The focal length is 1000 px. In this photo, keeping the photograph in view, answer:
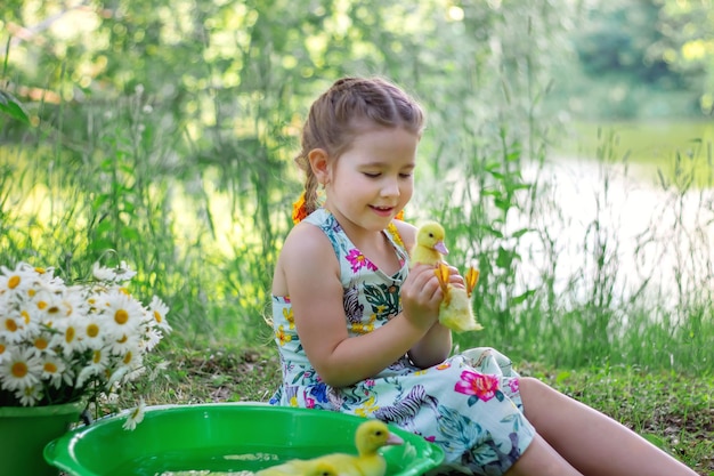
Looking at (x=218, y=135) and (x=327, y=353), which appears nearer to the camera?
(x=327, y=353)

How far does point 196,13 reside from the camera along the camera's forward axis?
6.11m

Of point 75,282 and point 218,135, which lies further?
point 218,135

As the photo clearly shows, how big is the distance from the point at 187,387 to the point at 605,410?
1354 millimetres

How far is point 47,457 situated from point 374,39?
4.58 meters

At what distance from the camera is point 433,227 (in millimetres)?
2393

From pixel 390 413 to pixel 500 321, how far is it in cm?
165

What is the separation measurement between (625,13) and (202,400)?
20.7 meters

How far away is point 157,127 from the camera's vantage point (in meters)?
5.89

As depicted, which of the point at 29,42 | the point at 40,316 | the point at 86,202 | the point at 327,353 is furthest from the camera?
the point at 29,42

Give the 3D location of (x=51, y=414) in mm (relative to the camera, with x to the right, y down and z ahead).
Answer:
(-658, 381, 2152)

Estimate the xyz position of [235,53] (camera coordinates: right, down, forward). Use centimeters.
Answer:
(-77, -117, 635)

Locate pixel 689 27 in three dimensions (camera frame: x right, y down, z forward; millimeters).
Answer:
(6453, -4073, 19375)

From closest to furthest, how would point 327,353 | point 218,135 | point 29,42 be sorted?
point 327,353 → point 218,135 → point 29,42

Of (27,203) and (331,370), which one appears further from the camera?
(27,203)

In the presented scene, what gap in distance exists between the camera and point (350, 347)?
2.43m

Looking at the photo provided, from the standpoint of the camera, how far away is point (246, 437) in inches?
94.7

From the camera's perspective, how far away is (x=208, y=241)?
16.8ft

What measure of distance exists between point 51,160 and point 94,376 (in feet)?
6.86

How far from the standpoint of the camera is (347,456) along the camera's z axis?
2.10 m

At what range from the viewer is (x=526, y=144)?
6715 millimetres

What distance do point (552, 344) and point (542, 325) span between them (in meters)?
0.16

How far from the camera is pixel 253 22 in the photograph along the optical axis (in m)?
6.05
